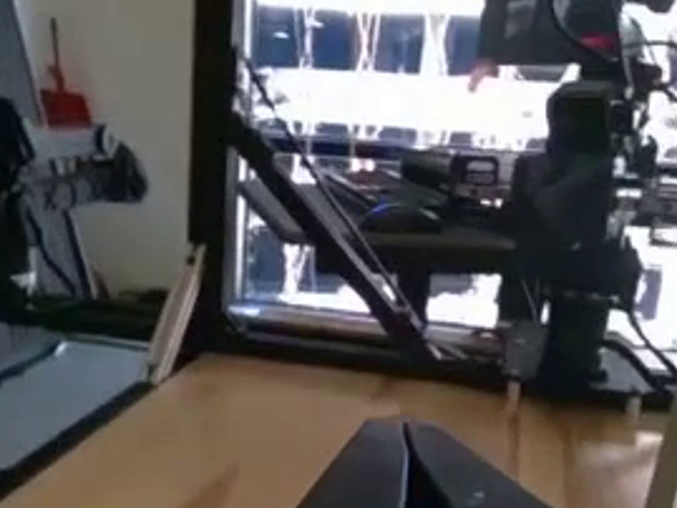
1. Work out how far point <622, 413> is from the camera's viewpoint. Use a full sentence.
Point <622, 413> has a depth from the camera of 71.3cm.
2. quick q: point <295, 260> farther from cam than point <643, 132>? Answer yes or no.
yes
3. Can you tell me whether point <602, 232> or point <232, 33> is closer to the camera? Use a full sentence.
Of point <602, 232> and point <232, 33>, the lower depth value goes to point <602, 232>.
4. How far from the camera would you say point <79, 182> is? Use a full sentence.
Point <79, 182> is at a depth of 95.5cm.
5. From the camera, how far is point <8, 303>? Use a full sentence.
From the viewpoint of this photo, point <8, 303> is 86.0cm away.
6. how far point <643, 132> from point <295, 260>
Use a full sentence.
The distance from point <643, 132> to point <295, 260> is 40.6cm.
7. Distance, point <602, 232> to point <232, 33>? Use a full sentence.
Measured point to point, point <602, 232> and point <232, 33> are 38.4cm apart.
